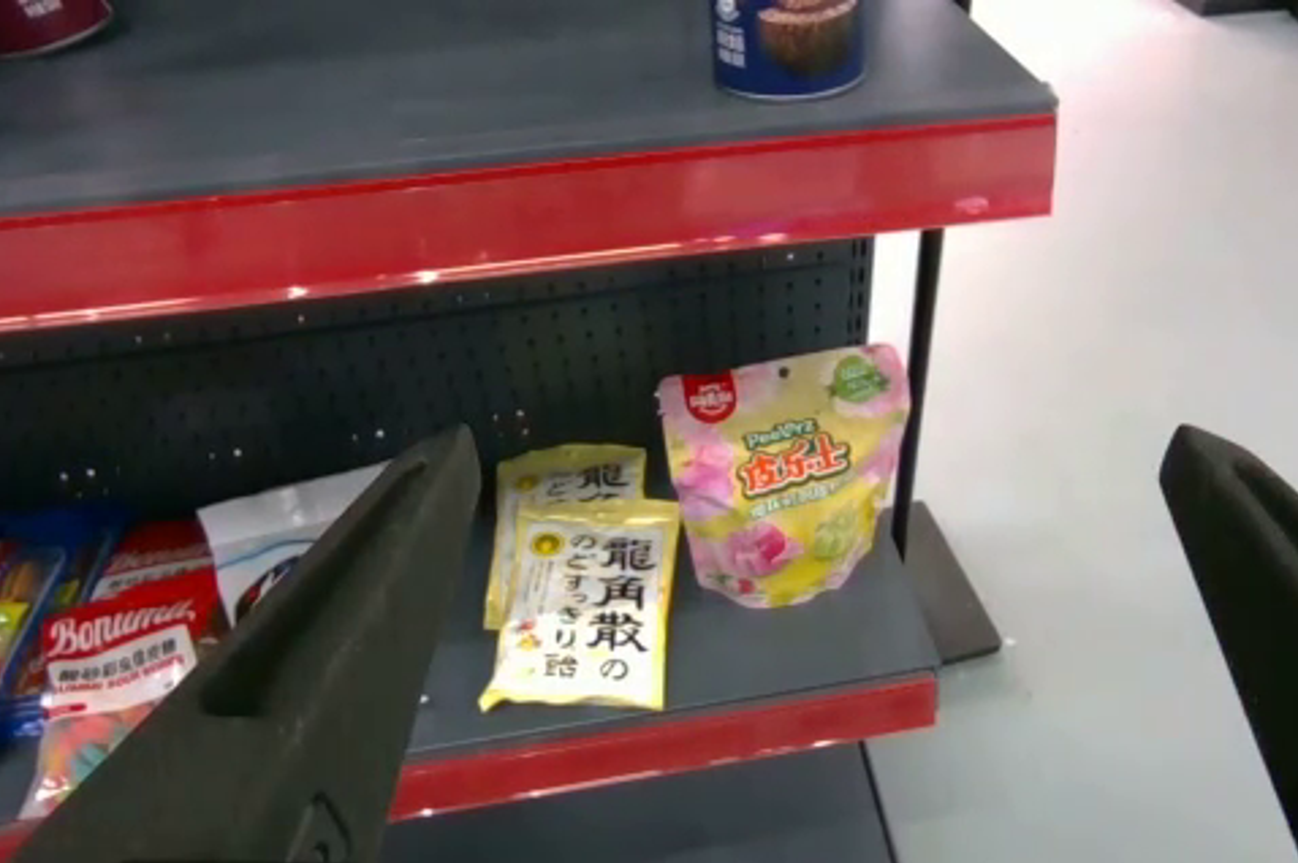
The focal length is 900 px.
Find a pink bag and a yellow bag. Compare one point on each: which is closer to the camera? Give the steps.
Pink bag: at (786, 468), depth ≈ 65.5 cm
Yellow bag: at (582, 568), depth ≈ 72.7 cm
Compare the depths: 65.5 < 72.7
Answer: pink bag
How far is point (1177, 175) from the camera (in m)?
2.38
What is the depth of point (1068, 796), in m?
1.23
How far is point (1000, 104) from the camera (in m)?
0.37
